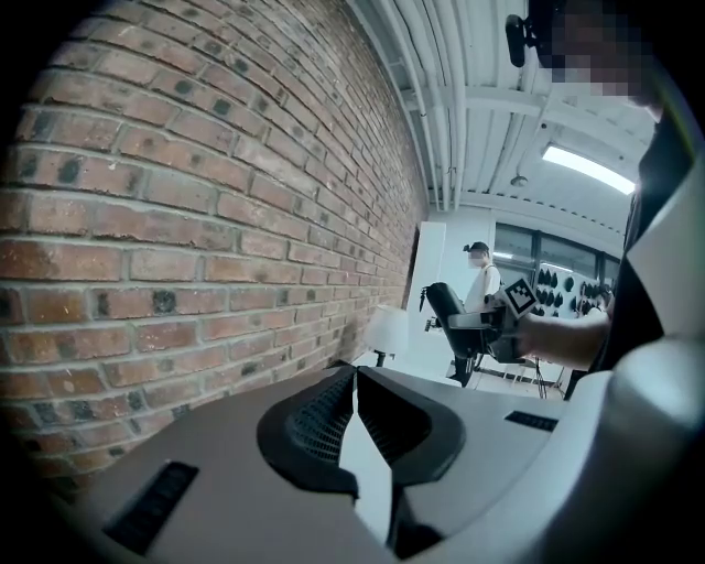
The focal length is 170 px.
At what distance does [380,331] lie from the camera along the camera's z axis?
0.686 m

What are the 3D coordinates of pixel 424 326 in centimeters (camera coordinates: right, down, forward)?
(77.9, 47.8, 166.2)

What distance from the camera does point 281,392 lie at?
68 mm

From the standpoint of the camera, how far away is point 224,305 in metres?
0.281

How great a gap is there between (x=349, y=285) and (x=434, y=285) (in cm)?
42.7

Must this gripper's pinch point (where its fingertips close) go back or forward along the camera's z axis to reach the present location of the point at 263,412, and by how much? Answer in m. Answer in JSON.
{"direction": "back", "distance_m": 0.058}

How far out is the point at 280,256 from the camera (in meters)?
0.382

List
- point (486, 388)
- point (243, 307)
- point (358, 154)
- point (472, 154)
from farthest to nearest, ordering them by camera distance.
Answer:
point (486, 388) > point (472, 154) > point (358, 154) > point (243, 307)

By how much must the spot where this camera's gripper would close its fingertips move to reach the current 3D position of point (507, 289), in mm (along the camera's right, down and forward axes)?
(280, -40, 132)

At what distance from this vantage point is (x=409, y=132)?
1132 mm

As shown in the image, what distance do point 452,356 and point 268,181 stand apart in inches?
77.98

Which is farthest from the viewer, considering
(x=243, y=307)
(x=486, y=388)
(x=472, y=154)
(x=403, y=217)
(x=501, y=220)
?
(x=501, y=220)

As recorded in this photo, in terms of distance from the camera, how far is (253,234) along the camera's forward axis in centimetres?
31.1

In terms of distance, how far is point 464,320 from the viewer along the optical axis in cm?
26.7

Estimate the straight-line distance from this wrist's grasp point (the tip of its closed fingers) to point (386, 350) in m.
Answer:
0.607

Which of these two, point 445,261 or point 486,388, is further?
point 445,261

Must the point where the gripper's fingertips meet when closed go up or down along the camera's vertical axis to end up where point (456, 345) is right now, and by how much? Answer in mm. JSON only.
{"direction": "down", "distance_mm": 72}

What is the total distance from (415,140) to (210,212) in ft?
6.115

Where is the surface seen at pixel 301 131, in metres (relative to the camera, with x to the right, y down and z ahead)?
(-0.131, -0.390, 0.333)

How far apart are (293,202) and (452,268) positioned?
2.765 m

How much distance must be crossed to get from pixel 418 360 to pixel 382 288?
1.121 meters

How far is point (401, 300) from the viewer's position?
176.1 centimetres

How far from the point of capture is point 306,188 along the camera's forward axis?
1.325 ft

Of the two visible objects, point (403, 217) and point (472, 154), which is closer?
point (403, 217)

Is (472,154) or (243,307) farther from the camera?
(472,154)

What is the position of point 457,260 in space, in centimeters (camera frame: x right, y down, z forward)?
(174.4, -35.6, 245.7)

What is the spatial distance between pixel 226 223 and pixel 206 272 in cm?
9.8
